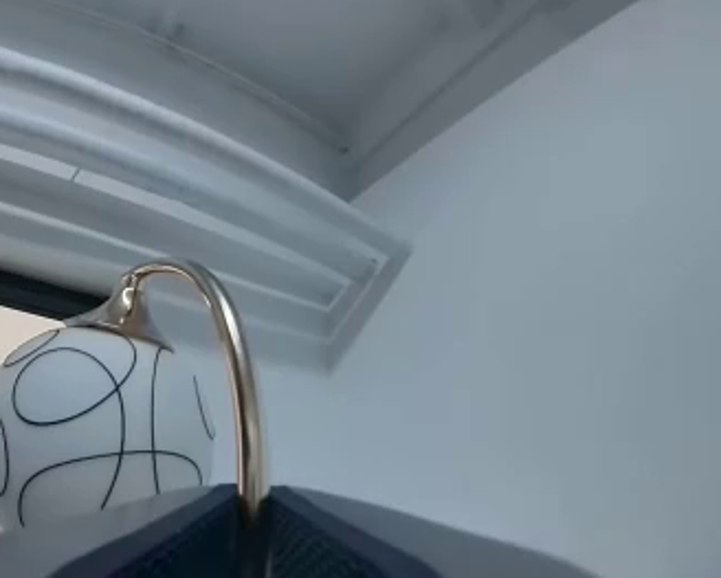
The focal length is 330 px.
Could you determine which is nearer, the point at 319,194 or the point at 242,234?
the point at 319,194

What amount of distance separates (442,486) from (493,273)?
679mm

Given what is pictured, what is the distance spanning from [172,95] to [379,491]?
6.674 ft

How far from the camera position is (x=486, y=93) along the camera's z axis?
1290 millimetres

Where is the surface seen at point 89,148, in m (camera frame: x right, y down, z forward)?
(-0.769, -0.464, 0.747)

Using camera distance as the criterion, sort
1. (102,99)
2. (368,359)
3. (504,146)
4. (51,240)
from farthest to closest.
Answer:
(368,359) → (504,146) → (51,240) → (102,99)

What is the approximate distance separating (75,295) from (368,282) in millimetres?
1253

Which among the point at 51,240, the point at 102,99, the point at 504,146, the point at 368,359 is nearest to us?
the point at 102,99

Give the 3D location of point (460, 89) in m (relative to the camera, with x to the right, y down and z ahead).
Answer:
(0.472, -0.860, 1.422)

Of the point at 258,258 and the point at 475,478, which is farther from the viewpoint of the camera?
the point at 258,258

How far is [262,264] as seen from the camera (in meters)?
1.414

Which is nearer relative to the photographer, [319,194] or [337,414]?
[319,194]

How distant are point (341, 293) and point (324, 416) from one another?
58.4 cm

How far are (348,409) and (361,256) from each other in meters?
0.657

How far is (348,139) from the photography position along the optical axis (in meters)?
2.138

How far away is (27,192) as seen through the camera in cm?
79.9

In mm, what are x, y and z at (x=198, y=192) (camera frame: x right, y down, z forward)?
(-510, -335, 993)

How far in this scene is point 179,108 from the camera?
4.611ft

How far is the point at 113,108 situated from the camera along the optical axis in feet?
2.206

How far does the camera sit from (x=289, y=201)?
1.074m

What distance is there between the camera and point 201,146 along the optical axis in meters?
0.844

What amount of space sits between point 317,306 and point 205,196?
79.0 cm

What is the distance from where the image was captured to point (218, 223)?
1.174m
